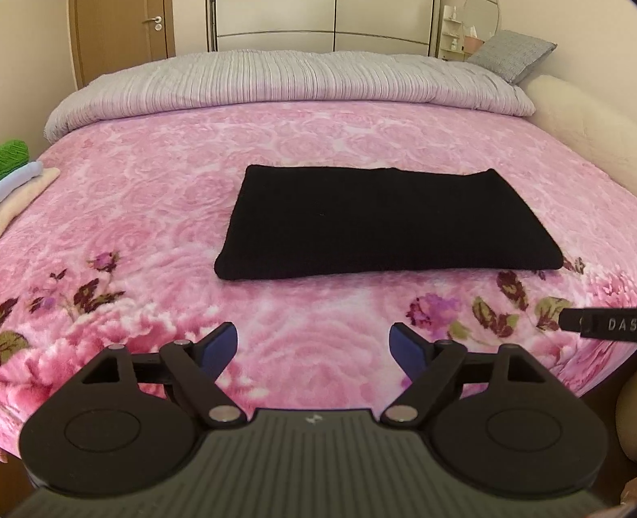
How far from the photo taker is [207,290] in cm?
28.0

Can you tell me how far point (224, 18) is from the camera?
154.5 cm

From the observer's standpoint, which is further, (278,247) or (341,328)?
(278,247)

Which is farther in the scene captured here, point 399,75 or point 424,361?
point 399,75

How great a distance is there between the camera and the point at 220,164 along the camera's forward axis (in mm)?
524

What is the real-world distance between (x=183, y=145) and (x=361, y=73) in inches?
25.81

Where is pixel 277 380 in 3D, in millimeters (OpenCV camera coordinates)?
(-32, 95, 218)

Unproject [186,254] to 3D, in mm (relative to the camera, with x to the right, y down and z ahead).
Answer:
(-153, -5, 322)

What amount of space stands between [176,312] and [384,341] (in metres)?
0.192

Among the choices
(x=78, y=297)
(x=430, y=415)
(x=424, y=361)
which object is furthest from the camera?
(x=78, y=297)

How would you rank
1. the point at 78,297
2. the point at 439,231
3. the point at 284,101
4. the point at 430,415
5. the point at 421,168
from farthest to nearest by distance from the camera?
the point at 284,101, the point at 421,168, the point at 439,231, the point at 78,297, the point at 430,415

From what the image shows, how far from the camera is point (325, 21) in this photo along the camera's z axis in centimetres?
169.0

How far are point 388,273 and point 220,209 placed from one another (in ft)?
0.807

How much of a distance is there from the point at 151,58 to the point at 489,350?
2.525m

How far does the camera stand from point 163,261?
0.310 meters

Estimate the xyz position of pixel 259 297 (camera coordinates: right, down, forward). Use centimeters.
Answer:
(-5.6, 3.7, 27.8)

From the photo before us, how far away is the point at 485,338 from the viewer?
0.250m

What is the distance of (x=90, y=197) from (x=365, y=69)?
36.67 inches

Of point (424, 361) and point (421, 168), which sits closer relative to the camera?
point (424, 361)

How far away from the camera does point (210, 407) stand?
0.202 feet

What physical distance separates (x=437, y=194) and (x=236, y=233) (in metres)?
0.287

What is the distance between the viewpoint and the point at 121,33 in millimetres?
1373

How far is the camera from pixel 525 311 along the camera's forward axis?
0.270m
